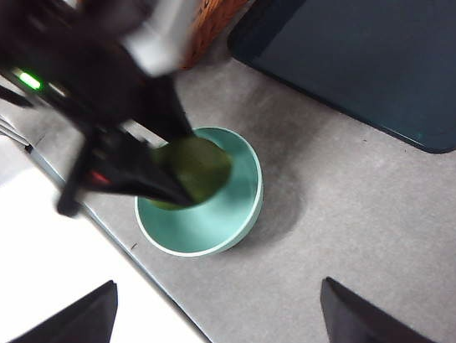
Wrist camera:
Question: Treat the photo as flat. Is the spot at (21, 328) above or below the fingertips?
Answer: below

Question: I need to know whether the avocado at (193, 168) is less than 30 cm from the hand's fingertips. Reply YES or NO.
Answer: YES

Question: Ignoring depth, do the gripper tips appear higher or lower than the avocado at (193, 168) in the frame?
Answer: lower

